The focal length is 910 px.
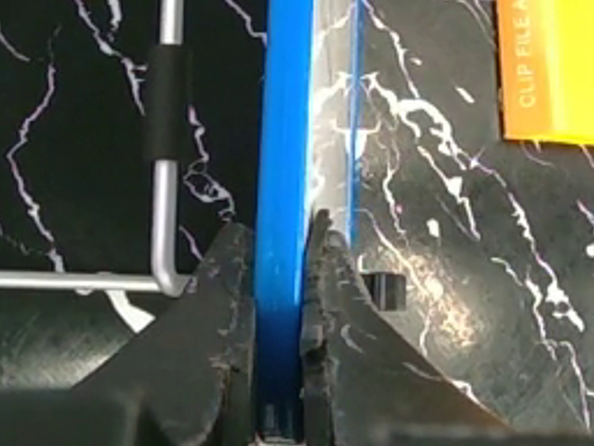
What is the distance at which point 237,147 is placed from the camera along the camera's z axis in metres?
0.321

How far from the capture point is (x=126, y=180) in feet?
0.985

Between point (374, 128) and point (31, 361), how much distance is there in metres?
0.154

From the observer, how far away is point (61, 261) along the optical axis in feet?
0.944

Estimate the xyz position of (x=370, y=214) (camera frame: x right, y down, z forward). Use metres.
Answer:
(0.028, -0.004, 0.349)

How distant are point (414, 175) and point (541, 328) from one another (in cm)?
9.0

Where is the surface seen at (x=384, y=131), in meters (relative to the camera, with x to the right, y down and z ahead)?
(0.034, -0.037, 0.355)

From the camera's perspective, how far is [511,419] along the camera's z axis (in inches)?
14.85

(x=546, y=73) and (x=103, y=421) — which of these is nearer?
(x=103, y=421)

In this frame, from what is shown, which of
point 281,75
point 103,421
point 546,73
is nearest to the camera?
point 103,421

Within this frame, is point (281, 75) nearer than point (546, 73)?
Yes

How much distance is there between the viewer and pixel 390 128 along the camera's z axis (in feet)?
1.171

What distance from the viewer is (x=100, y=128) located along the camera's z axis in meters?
0.297

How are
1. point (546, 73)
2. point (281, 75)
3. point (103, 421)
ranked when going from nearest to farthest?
1. point (103, 421)
2. point (281, 75)
3. point (546, 73)

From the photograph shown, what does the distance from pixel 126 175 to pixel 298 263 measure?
19.8 cm

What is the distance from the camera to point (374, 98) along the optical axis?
1.161 feet

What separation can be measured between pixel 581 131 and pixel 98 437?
0.373 metres

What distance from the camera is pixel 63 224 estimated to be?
288mm

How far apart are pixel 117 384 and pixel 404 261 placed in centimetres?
27.5

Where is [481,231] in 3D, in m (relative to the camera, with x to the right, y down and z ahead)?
(0.076, 0.003, 0.377)

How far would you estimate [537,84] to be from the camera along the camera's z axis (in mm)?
382

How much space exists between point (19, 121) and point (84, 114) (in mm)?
21
